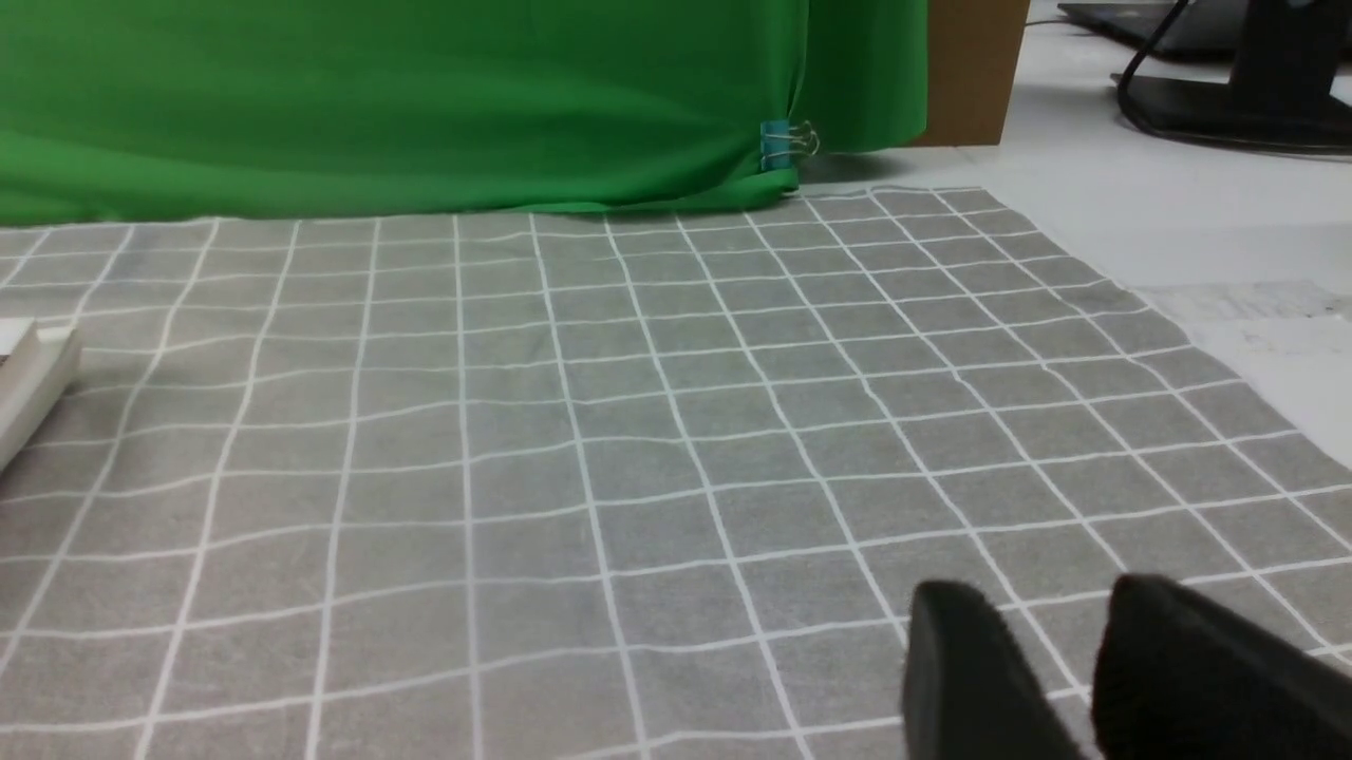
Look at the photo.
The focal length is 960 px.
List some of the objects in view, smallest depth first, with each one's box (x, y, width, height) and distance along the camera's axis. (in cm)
1. green cloth: [0, 0, 924, 225]; 54.9 cm
2. blue binder clip: [760, 119, 35, 53]; 61.0 cm
3. brown cardboard box: [910, 0, 120, 146]; 68.1 cm
4. black stand: [1128, 0, 224, 151]; 73.0 cm

